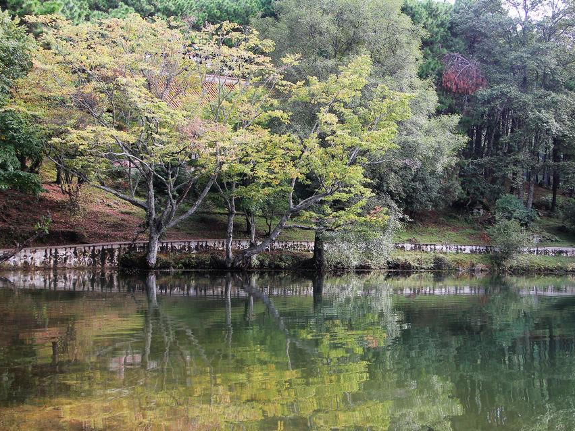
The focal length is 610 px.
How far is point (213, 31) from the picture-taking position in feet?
65.0

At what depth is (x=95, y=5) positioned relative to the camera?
33190mm

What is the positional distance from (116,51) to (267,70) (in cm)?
510

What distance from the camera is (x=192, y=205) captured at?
98.3 ft

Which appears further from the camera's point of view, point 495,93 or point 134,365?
point 495,93

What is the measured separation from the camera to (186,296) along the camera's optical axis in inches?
578

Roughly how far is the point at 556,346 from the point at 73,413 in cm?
690

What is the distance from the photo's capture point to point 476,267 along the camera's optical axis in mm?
28744

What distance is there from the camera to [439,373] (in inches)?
275

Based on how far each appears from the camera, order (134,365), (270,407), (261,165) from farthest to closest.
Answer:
(261,165) → (134,365) → (270,407)

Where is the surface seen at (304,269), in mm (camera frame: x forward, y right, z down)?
(25690, 708, 2283)

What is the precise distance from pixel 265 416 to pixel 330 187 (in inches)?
698

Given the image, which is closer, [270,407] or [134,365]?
[270,407]

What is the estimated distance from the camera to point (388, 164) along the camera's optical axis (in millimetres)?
27075

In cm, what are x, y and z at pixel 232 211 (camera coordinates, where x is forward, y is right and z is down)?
(2340, -209, -14)

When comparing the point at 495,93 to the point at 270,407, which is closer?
the point at 270,407

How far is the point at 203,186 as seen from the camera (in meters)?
26.7

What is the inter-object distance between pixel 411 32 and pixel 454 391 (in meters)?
26.5

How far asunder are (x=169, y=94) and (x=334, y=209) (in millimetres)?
8466

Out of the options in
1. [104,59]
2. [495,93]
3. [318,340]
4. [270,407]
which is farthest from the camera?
[495,93]

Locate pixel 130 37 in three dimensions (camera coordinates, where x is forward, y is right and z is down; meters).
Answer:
(19.74, -5.06, -5.74)

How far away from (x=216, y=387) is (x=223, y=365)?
918 mm

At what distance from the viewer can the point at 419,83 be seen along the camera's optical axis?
27642 millimetres
